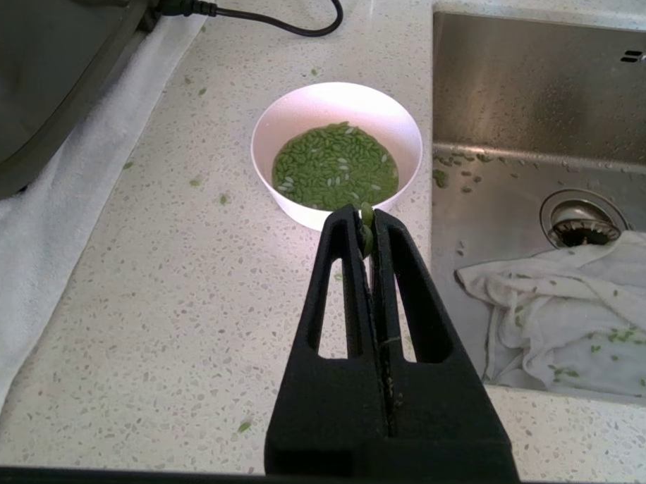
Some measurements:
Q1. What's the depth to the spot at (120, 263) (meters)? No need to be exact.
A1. 0.35 m

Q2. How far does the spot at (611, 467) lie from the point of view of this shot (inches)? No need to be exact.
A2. 10 in

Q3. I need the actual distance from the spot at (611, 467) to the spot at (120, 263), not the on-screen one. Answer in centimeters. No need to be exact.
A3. 35 cm

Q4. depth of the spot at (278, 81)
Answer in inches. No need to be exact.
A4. 18 in

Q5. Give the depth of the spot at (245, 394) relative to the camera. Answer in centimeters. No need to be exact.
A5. 30 cm

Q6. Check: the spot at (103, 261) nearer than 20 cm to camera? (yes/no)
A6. No

